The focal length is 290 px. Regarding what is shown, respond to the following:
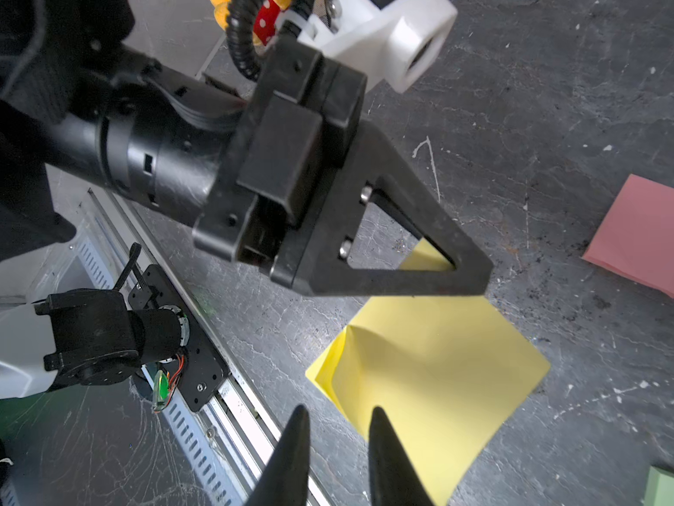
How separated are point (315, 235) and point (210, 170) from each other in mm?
44

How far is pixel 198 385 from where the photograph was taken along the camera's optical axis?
0.37 metres

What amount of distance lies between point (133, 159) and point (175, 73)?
0.110 feet

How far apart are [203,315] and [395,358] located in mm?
340

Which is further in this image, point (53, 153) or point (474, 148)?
point (474, 148)

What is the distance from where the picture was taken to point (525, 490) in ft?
0.81

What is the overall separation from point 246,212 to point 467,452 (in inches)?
5.01

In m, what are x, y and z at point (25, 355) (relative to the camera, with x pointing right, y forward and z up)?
(-0.261, 0.247, -0.080)

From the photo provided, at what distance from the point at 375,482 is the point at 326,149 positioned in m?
0.09

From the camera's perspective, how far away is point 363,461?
297 mm

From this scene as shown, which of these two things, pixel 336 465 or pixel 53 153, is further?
pixel 336 465

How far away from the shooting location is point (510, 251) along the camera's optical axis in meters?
0.27

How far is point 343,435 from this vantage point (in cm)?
30.7

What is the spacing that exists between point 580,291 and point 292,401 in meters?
0.30

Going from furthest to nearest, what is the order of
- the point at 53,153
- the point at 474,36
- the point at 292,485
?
the point at 474,36 > the point at 53,153 > the point at 292,485

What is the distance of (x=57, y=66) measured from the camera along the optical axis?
8.4 centimetres

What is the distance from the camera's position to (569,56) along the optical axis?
270 millimetres

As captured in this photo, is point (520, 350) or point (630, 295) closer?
point (520, 350)

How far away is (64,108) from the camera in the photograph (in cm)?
9.3

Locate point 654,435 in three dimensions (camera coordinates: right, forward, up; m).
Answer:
(0.246, 0.221, -0.131)

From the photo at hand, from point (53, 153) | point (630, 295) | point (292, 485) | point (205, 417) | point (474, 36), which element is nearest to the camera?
point (292, 485)

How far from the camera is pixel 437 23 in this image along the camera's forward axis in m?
0.13

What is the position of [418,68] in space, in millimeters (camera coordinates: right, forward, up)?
(42, 147, 88)
